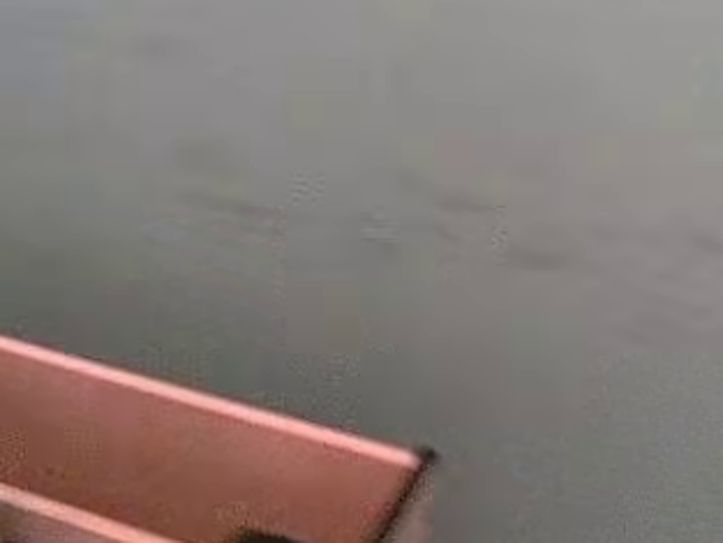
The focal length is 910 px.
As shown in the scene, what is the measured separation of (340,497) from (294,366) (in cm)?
12.2

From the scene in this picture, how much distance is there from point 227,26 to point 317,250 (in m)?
0.092

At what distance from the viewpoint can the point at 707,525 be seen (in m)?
0.359

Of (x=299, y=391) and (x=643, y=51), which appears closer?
(x=643, y=51)

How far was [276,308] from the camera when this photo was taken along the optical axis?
392mm

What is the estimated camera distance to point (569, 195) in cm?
32.5

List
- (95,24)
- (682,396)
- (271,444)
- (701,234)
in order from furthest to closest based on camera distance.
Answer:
(95,24)
(682,396)
(701,234)
(271,444)

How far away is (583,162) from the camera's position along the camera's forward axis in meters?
0.319

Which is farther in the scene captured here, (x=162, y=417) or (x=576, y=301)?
(x=576, y=301)

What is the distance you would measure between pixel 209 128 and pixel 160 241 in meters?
0.060

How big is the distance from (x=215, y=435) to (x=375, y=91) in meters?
0.136

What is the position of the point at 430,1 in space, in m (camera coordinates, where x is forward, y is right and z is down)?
(0.316, 0.024, -0.093)

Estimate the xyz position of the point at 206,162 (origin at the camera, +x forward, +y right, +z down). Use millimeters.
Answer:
(376, -62, -44)

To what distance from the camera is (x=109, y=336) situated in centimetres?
43.4

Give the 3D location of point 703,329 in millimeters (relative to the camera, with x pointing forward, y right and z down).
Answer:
(327, 126, 21)

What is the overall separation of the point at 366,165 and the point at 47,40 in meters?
0.141

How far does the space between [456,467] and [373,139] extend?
5.82 inches

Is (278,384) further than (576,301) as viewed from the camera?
Yes

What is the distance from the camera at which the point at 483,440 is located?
381 mm

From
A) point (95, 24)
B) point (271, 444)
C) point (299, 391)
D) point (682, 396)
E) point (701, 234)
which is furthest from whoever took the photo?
point (299, 391)

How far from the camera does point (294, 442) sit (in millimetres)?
284

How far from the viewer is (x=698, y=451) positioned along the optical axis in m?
0.347

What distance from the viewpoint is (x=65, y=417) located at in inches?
12.58
